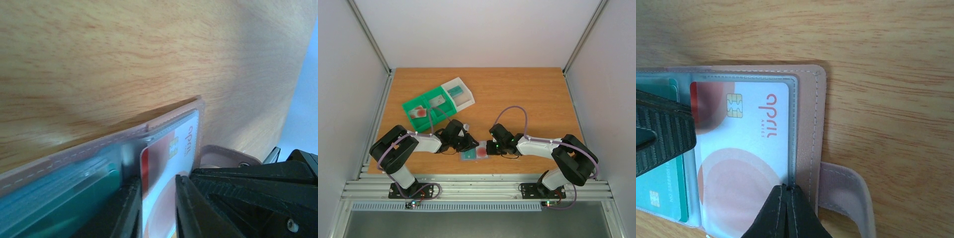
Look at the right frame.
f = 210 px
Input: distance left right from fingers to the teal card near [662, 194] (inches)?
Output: left: 3.0 in
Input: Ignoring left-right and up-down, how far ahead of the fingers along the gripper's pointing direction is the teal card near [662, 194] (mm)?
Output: 21 mm
